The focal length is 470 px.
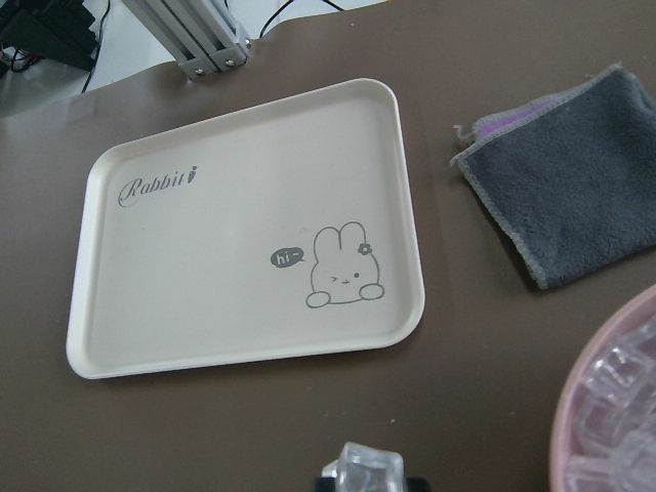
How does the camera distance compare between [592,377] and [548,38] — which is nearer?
[592,377]

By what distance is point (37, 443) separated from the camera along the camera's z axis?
0.399 meters

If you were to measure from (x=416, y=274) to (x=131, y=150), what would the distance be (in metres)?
0.309

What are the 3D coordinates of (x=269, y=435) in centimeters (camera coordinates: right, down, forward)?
(-4.3, 13.5, 33.5)

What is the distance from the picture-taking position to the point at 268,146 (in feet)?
1.361

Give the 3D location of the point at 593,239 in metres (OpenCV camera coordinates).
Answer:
(0.164, -0.003, 0.293)

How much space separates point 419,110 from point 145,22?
248 mm

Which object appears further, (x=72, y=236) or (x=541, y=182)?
(x=72, y=236)

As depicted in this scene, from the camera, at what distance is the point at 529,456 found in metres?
0.278

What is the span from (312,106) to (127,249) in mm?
211

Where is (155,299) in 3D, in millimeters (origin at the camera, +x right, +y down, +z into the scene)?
(-148, 47, 404)

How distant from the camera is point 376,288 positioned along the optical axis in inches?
13.41

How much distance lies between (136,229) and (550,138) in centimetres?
35.2

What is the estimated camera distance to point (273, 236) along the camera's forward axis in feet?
1.261

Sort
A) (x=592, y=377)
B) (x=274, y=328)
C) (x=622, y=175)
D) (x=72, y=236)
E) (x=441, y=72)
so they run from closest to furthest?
(x=592, y=377) → (x=622, y=175) → (x=274, y=328) → (x=441, y=72) → (x=72, y=236)

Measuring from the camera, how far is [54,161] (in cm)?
50.8

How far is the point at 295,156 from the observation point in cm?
40.2

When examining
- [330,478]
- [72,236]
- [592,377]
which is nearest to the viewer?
[330,478]

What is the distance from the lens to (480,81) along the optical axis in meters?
0.367

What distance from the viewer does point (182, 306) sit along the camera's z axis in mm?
392

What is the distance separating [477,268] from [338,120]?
0.169m

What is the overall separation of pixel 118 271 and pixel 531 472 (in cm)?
36.0

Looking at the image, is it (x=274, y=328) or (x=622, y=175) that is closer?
(x=622, y=175)
